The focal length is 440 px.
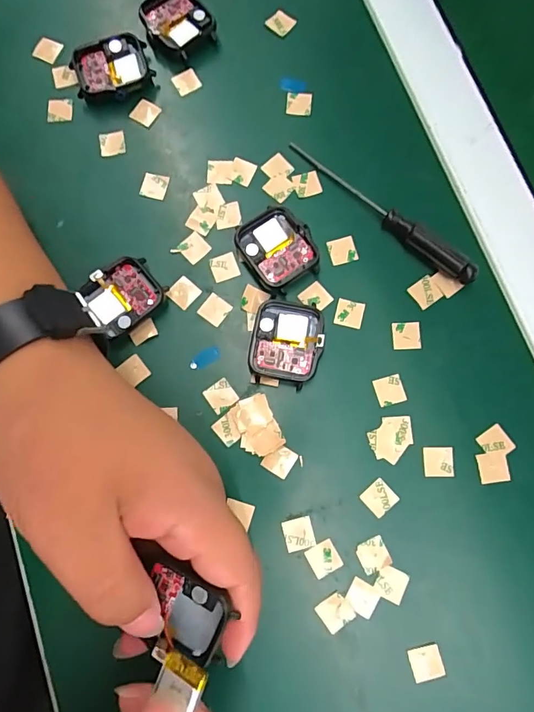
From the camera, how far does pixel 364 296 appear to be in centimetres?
25.3

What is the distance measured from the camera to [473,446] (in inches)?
9.28

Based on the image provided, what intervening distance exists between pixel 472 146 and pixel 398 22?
0.11 metres

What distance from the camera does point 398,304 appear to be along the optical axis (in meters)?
0.25

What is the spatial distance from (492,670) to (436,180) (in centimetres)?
26.7

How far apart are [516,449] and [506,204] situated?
14.2cm

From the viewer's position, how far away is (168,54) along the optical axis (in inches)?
11.03

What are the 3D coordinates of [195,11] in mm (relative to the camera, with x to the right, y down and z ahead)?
(-45, -217, 279)

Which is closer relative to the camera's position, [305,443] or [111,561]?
[111,561]

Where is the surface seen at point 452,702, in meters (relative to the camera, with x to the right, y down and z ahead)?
(0.091, 0.170, 0.211)

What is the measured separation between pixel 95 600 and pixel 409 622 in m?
0.16

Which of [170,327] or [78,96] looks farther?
[78,96]

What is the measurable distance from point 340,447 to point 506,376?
0.10 m

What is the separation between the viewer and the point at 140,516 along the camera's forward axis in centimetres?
15.9

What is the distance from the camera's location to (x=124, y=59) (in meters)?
0.28

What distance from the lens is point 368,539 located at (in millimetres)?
226

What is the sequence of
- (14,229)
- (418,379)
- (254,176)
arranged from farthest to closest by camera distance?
1. (254,176)
2. (418,379)
3. (14,229)

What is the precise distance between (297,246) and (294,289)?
2.4cm

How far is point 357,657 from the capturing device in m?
0.21

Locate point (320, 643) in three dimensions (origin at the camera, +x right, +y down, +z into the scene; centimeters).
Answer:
(2.7, 14.5, 21.6)

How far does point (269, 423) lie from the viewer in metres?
0.23

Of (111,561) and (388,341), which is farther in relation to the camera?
(388,341)

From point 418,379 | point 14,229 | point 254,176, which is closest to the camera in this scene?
point 14,229
